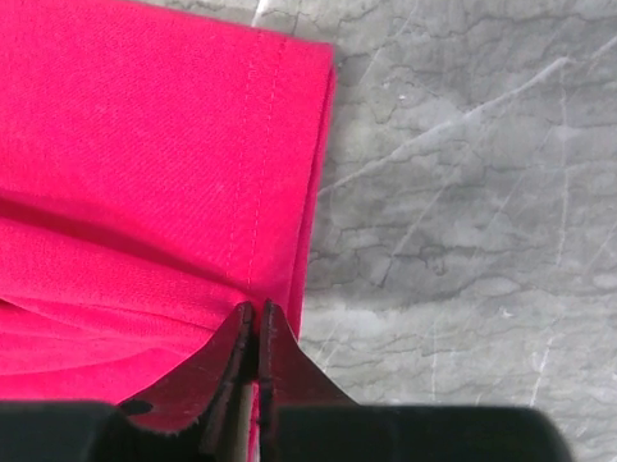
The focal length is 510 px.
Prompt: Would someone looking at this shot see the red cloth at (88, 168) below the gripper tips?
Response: No.

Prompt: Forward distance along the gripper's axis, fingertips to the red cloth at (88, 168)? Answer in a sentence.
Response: The red cloth at (88, 168) lies ahead of the gripper tips, along the gripper axis, by 1.4 inches.

